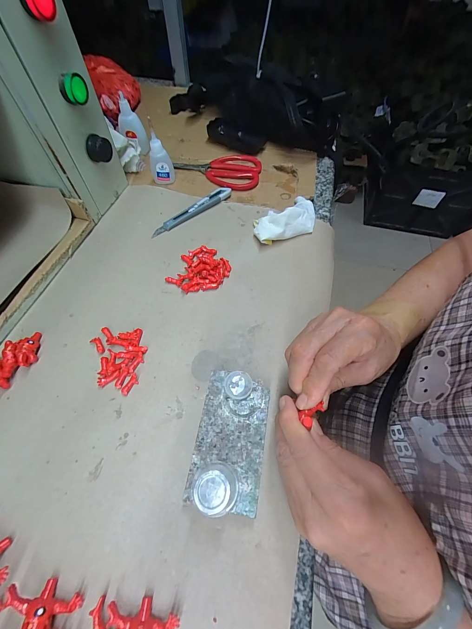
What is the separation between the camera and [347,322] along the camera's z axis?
0.213 meters

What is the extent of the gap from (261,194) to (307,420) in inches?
14.04

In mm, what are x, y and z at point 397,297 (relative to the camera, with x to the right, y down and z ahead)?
(174, -19, 288)

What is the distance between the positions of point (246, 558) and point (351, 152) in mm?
1774

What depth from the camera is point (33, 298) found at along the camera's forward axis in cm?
32.8

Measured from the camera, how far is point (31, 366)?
290 millimetres

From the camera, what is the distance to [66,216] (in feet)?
1.204

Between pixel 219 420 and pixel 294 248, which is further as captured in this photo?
pixel 294 248

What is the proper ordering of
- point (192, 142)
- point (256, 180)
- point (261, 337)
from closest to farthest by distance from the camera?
point (261, 337) → point (256, 180) → point (192, 142)

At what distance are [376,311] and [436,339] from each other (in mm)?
60

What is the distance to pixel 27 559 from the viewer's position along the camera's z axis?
0.688ft

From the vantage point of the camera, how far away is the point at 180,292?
336 mm

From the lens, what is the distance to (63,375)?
0.285 m

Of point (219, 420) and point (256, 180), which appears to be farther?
point (256, 180)

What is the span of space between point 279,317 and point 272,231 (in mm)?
120

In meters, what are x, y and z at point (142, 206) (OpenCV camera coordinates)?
(-0.144, -0.166, 0.411)

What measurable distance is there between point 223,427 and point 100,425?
12.1 centimetres

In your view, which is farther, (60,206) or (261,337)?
(60,206)

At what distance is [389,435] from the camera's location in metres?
0.232

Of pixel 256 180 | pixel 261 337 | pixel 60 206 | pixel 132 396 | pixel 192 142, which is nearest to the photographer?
pixel 132 396

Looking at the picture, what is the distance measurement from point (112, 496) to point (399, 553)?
0.707 ft

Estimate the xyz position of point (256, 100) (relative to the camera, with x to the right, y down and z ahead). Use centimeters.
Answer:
(3.7, -38.3, 47.9)

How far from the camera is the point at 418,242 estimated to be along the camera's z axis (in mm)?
1494
